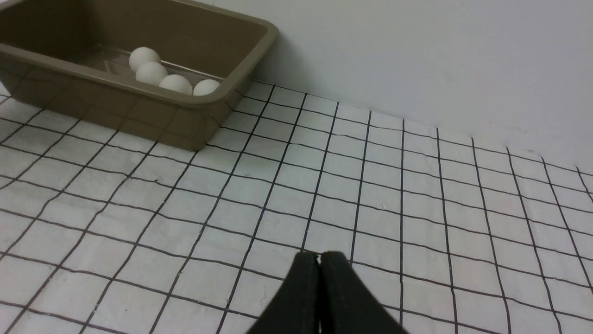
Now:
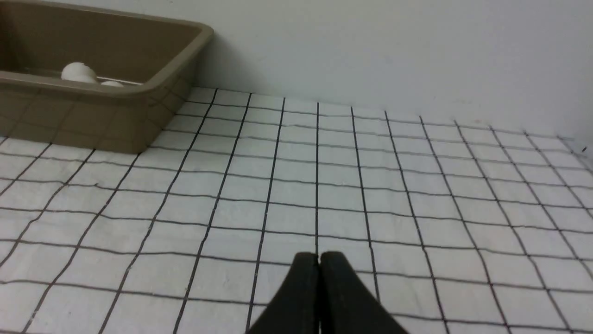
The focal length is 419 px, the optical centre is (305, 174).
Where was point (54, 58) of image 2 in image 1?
[126, 38]
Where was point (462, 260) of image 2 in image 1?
[487, 308]
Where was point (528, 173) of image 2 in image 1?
[572, 219]
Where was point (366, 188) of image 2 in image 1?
[405, 216]
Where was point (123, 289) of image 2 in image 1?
[173, 293]
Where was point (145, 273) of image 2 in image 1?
[193, 279]
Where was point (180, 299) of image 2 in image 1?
[222, 310]
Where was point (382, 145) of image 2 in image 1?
[428, 169]
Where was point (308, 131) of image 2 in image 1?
[357, 143]
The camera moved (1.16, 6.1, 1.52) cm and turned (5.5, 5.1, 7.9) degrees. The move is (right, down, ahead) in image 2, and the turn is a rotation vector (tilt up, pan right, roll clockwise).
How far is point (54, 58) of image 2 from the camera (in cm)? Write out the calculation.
Same point in image 1: (126, 38)
Lens distortion: small
With the camera's turn undone = (126, 38) rotated by (-5.5, -5.1, -7.9) degrees = (70, 105)
Parallax in y = 105 − 58 = 47 px
Pixels from centre = 105 − 174 = -69 px
Depth = (focal length × move down − pixels from centre × move ahead) / parallax = (419 × 6.1 − (-69) × 1.52) / 47 = (2555.9 − (-104.88)) / 47 = 2660.78 / 47 = 56.6 cm
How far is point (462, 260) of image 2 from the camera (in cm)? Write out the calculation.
Same point in image 1: (487, 308)
Lens distortion: small
With the camera's turn undone = (487, 308) rotated by (-5.5, -5.1, -7.9) degrees = (468, 324)
Parallax in y = 324 − 260 = 64 px
Pixels from centre = 324 − 174 = 150 px
Depth = (focal length × move down − pixels from centre × move ahead) / parallax = (419 × 6.1 − 150 × 1.52) / 64 = (2555.9 − 228) / 64 = 2327.9 / 64 = 36.4 cm
